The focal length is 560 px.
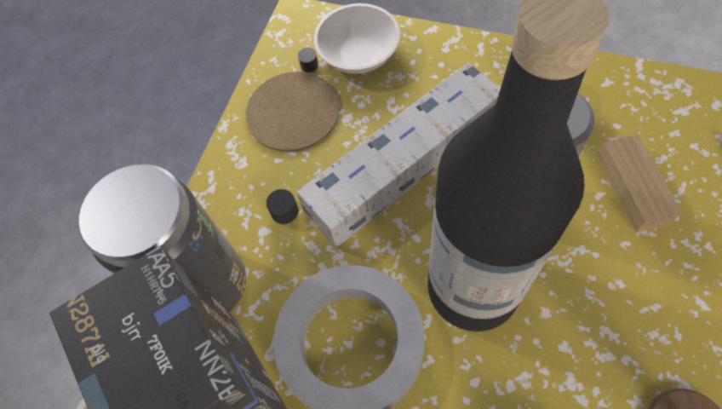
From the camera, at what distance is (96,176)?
150.5cm

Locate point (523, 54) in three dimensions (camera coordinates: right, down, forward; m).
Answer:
(0.058, -0.054, 0.201)

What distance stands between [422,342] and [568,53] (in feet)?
0.92

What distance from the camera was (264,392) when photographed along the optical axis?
0.37 metres

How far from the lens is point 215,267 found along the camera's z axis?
406mm

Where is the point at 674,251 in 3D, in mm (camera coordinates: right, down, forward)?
(259, 39, 463)

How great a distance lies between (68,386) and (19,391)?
0.374 feet

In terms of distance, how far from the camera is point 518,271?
320 millimetres

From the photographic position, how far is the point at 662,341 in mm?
432

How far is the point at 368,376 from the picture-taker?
437mm

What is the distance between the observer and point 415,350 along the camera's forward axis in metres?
0.42

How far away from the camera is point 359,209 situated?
1.516 ft

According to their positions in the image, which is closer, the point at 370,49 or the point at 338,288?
the point at 338,288

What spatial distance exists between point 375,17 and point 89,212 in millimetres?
353

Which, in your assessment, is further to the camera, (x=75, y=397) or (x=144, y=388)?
(x=75, y=397)

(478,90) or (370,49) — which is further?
(370,49)

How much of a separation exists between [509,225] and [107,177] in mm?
252

